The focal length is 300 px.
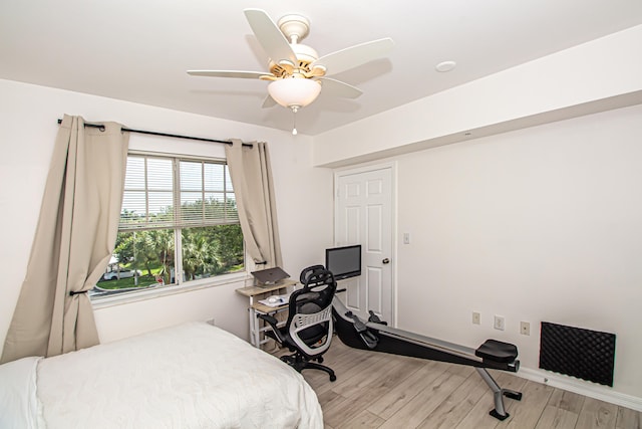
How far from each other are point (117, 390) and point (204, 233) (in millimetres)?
1851

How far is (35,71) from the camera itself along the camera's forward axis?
2219 millimetres

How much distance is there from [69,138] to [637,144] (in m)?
4.32

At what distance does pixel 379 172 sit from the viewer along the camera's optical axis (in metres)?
3.79

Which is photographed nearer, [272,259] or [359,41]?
[359,41]

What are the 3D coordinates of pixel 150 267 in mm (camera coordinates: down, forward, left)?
(533, 3029, 1704)

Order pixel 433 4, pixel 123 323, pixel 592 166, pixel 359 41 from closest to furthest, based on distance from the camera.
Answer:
1. pixel 433 4
2. pixel 359 41
3. pixel 592 166
4. pixel 123 323

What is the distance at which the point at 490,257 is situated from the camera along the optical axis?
113 inches

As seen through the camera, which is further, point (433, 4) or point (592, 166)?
point (592, 166)

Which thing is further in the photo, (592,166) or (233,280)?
(233,280)

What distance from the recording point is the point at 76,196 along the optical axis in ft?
8.05

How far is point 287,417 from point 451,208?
2419 mm

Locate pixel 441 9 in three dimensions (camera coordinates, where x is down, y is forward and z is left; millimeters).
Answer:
(-1099, 1623, -649)

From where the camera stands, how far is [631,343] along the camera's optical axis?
220cm

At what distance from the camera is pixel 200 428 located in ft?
4.65

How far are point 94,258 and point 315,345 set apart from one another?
203 centimetres

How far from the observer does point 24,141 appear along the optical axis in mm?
2377

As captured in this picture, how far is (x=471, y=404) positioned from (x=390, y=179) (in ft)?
7.64

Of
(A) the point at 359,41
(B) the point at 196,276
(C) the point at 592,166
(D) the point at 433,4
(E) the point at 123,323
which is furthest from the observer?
(B) the point at 196,276

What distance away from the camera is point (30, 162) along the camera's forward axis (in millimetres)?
2398

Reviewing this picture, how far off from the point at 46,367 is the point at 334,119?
3.18 meters

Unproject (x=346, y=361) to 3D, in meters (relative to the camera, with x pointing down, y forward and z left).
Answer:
(1.48, 3.06, -0.26)

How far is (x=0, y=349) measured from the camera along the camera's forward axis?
90.1 inches
